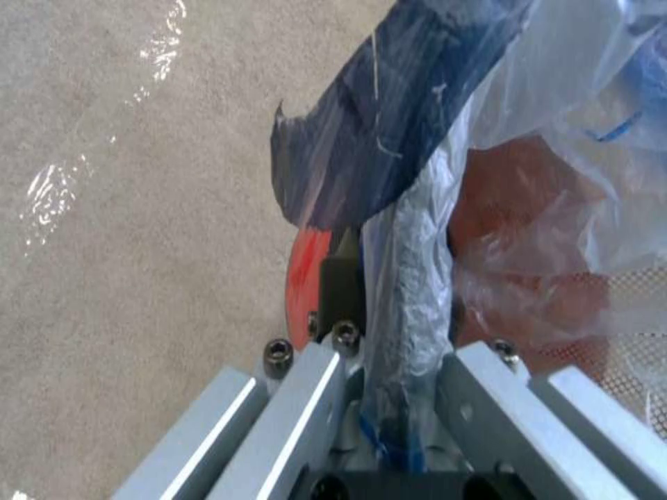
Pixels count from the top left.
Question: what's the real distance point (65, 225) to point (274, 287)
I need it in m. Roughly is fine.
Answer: Around 0.23 m, point to point.

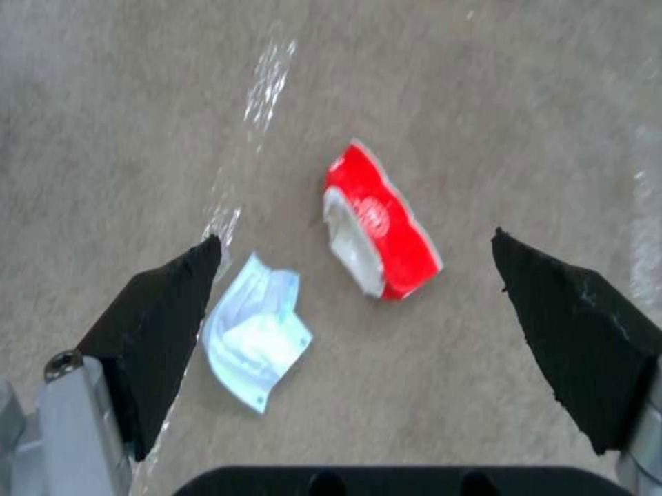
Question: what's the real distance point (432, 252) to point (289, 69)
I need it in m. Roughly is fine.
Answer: Around 0.26 m, point to point.

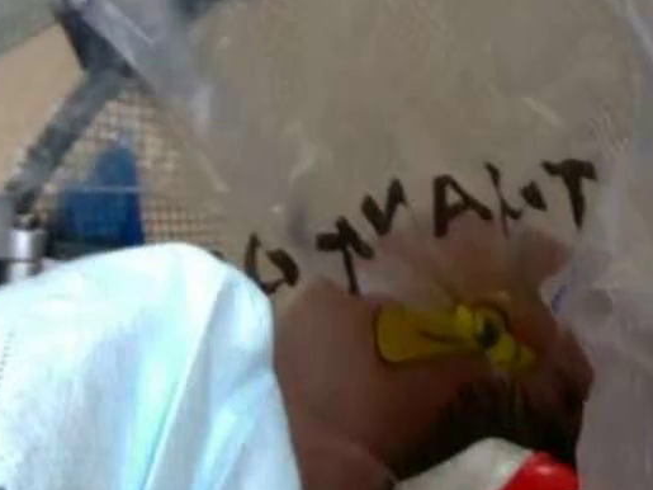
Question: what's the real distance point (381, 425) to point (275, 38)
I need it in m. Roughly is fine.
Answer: Around 0.16 m, point to point.

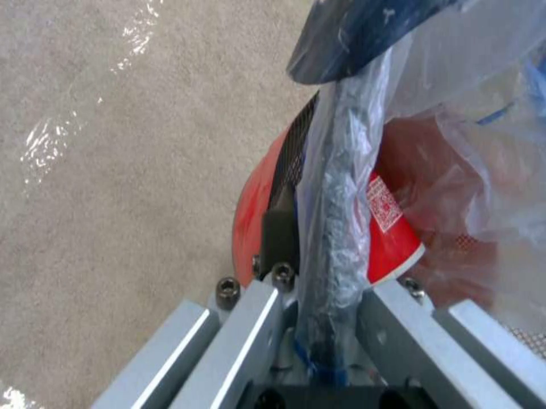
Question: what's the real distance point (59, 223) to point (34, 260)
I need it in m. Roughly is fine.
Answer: Around 0.04 m, point to point.

